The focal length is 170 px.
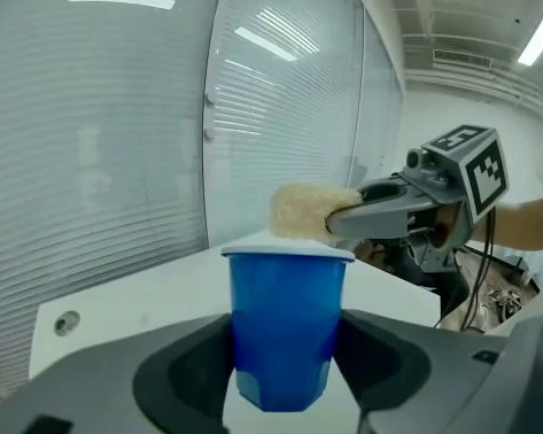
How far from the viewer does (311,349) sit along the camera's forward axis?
60 mm

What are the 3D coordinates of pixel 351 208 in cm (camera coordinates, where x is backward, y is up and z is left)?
(-15.0, 0.8, -7.4)

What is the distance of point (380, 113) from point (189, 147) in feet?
6.002

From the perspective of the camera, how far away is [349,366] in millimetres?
58

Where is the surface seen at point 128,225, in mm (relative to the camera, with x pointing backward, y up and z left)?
(-355, -17, 348)

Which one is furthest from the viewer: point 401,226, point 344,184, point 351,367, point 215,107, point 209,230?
point 344,184

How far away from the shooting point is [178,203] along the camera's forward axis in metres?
0.435

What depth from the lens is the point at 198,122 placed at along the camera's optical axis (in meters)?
0.400

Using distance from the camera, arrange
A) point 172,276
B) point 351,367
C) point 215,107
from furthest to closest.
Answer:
point 215,107
point 172,276
point 351,367

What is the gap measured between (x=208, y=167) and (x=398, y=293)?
59.6 centimetres

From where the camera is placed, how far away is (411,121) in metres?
2.005

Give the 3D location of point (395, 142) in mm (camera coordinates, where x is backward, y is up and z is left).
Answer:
(-2151, 1146, -1852)

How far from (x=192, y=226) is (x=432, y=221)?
1.710ft

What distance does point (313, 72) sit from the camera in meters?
0.621

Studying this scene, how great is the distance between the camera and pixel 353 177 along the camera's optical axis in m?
1.258

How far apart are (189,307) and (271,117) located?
0.596 metres

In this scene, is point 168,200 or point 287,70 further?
point 287,70

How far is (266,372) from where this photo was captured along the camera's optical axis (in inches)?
2.30

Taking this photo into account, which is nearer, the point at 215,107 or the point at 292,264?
the point at 292,264

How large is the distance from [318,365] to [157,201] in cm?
46.6

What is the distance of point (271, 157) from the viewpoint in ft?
2.006

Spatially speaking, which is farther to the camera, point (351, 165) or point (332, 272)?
point (351, 165)

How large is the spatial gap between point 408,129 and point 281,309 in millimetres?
3217
